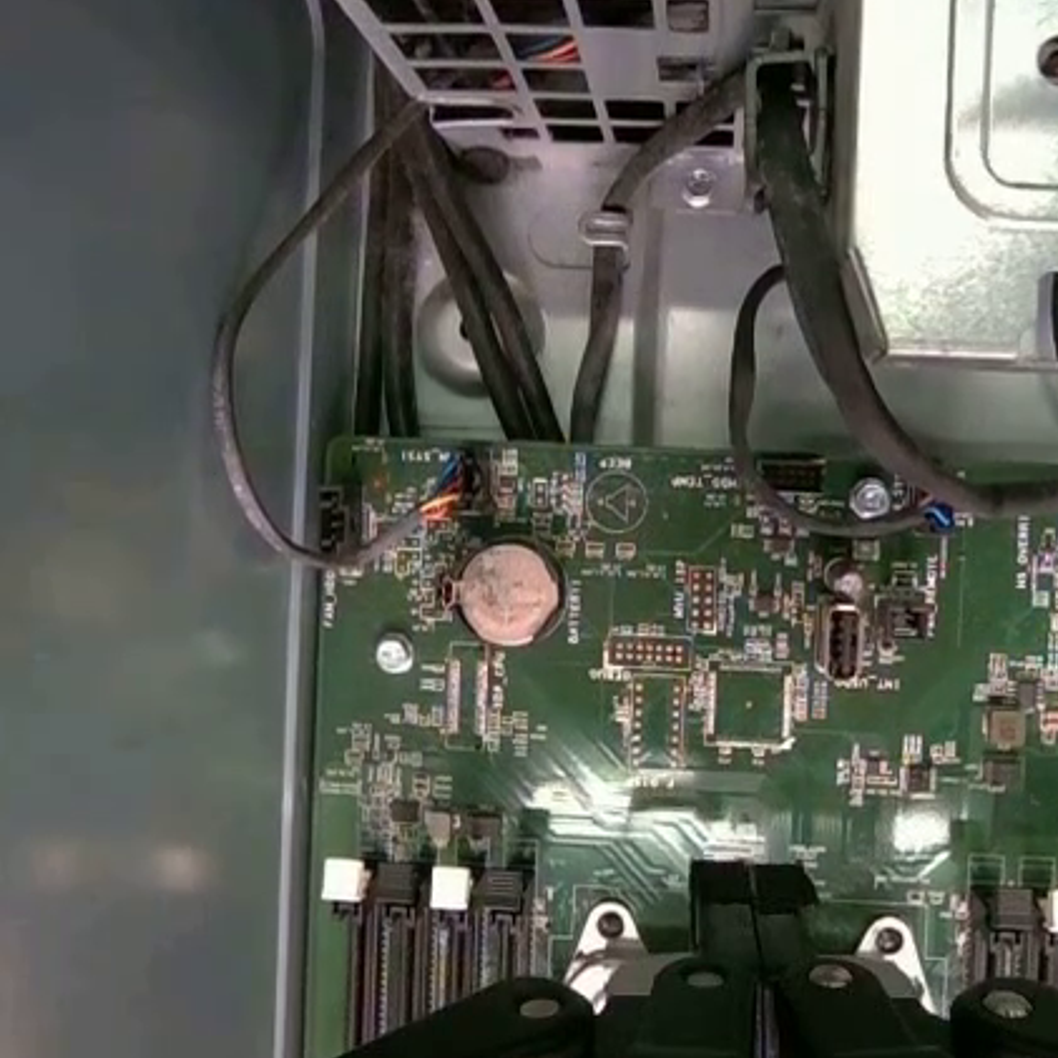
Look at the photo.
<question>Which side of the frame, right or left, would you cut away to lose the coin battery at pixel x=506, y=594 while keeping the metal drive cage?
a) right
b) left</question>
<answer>b</answer>
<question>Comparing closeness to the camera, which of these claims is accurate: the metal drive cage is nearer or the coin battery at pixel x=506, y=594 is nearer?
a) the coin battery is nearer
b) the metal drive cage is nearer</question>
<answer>b</answer>
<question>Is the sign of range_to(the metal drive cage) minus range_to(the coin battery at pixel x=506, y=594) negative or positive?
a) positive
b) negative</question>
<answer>b</answer>
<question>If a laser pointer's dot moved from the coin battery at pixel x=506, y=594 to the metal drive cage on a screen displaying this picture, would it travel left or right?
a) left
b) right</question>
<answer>b</answer>
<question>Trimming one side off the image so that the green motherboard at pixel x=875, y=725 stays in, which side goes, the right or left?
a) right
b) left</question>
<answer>b</answer>
